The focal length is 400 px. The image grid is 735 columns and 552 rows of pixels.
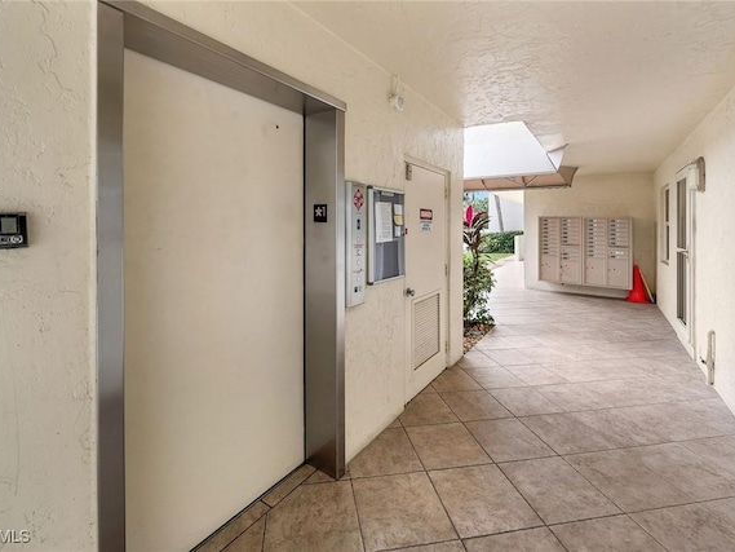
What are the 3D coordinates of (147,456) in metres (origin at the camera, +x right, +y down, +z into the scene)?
(-0.86, 0.71, 1.55)

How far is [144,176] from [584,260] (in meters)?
8.58

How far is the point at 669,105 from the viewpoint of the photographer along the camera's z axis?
3.54 m

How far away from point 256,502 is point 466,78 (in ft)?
9.52

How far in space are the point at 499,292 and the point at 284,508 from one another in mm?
7971

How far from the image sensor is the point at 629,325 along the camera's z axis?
238 inches

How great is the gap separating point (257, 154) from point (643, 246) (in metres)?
8.39

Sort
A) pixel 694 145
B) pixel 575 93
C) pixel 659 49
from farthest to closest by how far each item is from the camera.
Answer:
pixel 694 145
pixel 575 93
pixel 659 49

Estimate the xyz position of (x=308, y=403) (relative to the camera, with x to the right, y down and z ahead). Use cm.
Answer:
(-35, 75, 235)

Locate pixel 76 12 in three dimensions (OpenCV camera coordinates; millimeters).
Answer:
(-814, -737, 1100)

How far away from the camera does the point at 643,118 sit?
13.0 ft

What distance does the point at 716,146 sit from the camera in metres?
3.58

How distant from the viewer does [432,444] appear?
2.68 metres

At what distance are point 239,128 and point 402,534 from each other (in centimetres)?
203

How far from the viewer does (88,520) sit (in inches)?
45.5

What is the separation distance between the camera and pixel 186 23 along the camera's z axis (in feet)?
4.61

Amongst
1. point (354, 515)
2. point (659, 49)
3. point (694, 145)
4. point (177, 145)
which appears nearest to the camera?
point (177, 145)

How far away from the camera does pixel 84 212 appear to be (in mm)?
1131

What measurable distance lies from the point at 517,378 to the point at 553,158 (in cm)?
330

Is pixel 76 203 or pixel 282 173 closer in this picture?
pixel 76 203

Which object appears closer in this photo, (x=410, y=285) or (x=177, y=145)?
(x=177, y=145)

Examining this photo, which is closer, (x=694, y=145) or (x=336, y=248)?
(x=336, y=248)

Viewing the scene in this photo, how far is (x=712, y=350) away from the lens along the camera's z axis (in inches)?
144
